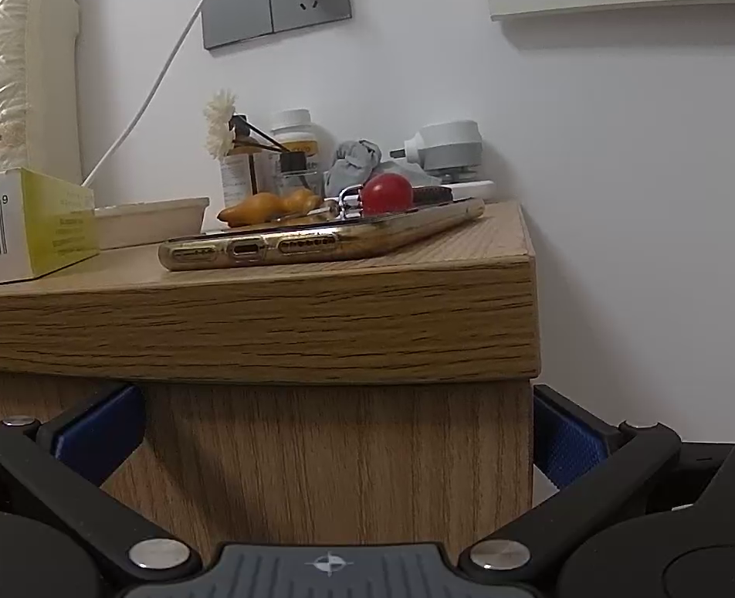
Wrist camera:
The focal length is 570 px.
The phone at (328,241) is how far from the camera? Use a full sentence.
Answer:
The phone at (328,241) lies at roughly 0.139 m from the camera.
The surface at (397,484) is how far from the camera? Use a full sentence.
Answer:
The surface at (397,484) lies at roughly 0.135 m from the camera.
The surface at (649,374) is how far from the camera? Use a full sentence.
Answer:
The surface at (649,374) lies at roughly 0.544 m from the camera.
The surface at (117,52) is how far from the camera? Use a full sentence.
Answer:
The surface at (117,52) lies at roughly 0.621 m from the camera.
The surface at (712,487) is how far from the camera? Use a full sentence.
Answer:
The surface at (712,487) lies at roughly 0.069 m from the camera.
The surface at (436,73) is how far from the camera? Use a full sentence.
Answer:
The surface at (436,73) lies at roughly 0.539 m from the camera.
